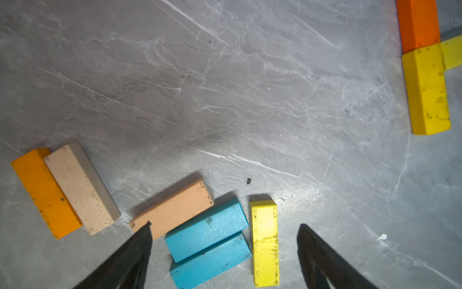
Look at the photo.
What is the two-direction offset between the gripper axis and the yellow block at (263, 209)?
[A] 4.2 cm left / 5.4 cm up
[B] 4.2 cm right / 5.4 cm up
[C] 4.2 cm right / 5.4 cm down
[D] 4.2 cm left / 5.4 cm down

[C] 4.2 cm right / 5.4 cm down

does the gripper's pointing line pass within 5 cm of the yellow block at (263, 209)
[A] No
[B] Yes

[A] No

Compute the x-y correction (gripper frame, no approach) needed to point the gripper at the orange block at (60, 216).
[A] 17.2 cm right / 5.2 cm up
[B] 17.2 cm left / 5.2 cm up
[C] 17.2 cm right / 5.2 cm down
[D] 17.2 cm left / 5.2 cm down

[D] 17.2 cm left / 5.2 cm down

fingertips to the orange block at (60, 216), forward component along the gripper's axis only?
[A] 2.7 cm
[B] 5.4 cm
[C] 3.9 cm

[B] 5.4 cm

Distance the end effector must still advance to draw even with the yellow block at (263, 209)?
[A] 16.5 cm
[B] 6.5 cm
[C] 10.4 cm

[B] 6.5 cm

